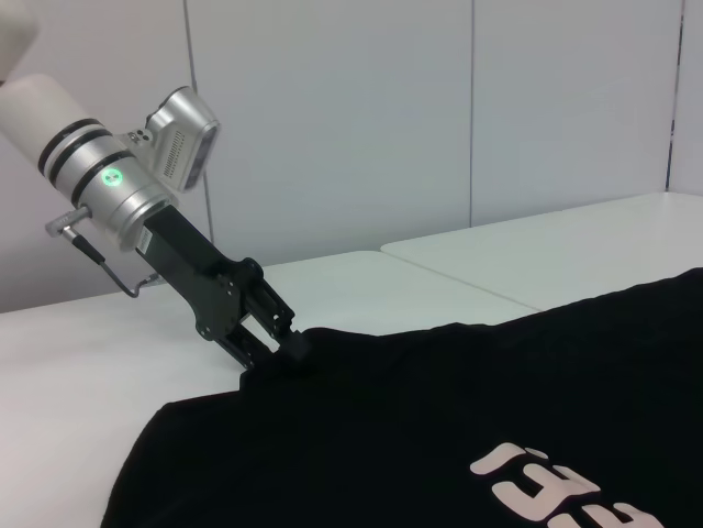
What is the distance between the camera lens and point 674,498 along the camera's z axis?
13.85 inches

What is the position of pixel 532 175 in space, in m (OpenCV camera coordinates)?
(0.270, -0.140, 1.038)

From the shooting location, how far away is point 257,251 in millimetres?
854

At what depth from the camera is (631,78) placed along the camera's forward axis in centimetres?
107.7

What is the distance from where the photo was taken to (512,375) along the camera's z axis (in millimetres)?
491

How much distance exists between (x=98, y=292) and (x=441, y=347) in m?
0.435

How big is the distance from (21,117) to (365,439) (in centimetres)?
32.8

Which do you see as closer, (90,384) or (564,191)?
(90,384)

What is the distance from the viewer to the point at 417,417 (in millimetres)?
432

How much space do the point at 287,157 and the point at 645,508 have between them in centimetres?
60.6

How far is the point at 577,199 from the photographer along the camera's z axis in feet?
3.605

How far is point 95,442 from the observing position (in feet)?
1.397

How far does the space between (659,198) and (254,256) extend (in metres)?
0.723

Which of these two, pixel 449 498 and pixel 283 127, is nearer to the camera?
pixel 449 498

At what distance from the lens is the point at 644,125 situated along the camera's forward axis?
1.123 m

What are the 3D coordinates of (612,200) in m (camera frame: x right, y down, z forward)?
(0.431, -0.110, 1.138)

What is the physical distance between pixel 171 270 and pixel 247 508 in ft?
0.679

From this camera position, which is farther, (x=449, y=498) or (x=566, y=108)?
(x=566, y=108)

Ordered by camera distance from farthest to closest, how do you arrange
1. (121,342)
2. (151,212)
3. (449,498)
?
(121,342) > (151,212) > (449,498)

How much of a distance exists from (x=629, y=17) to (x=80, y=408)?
96.7cm

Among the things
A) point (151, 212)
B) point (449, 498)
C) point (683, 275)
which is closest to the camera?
point (449, 498)

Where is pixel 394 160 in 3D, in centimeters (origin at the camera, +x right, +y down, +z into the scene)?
(5.0, -14.4, 91.1)

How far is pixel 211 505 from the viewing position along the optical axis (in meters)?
0.352
